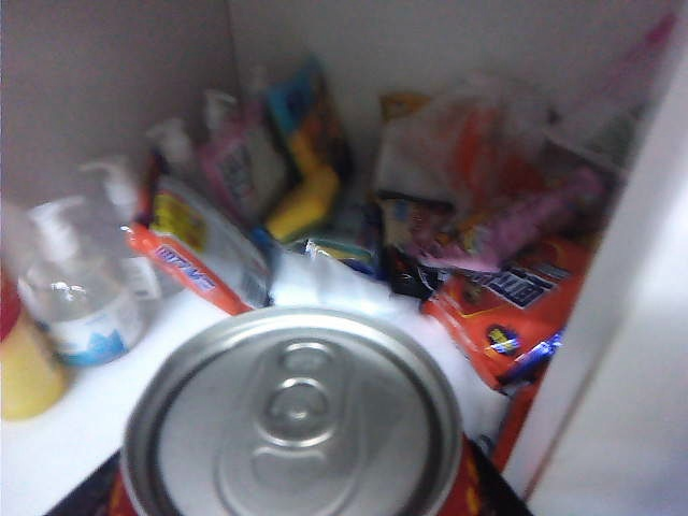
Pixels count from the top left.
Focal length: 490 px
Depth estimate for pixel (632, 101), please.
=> 23in
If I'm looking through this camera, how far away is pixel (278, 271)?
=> 21in
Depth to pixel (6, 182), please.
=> 16in
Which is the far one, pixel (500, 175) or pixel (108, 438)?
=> pixel (500, 175)
